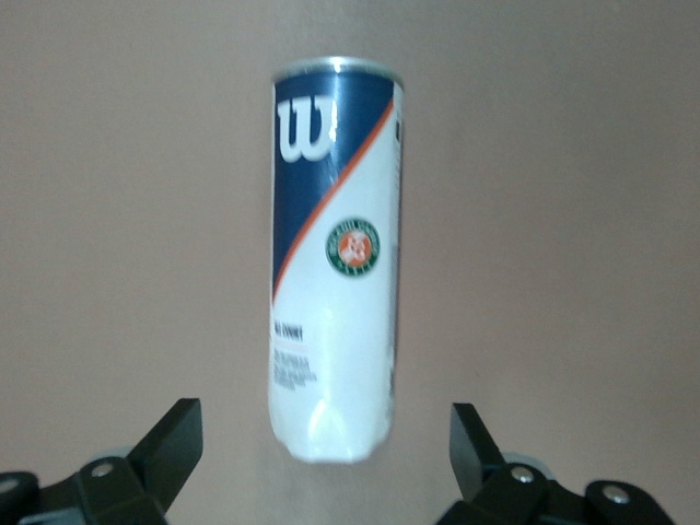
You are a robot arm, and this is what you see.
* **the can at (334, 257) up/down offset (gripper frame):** Up by 6.2 centimeters.
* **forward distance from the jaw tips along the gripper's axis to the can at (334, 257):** 5.7 centimeters.
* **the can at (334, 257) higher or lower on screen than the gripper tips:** Higher.
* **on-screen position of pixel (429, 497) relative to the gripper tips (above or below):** Below.
